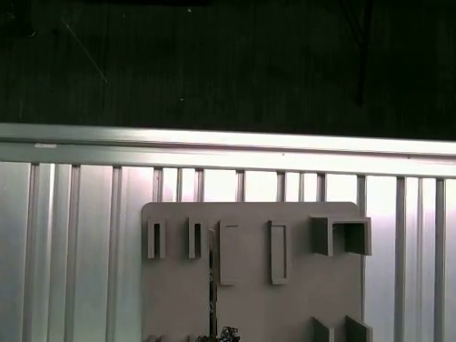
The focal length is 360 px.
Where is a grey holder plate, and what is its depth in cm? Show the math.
Location: (289, 264)
Edge pixels: (143, 298), (361, 298)
Size in the image = 361 - 143 = 218 px
Actual size: about 20.7 cm
Distance from the camera = focal length * actual size / size in the image = 360 * 20.7 / 218 = 34.2 cm
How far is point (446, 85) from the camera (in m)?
1.138
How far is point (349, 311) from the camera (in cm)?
33.9
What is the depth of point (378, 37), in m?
1.143
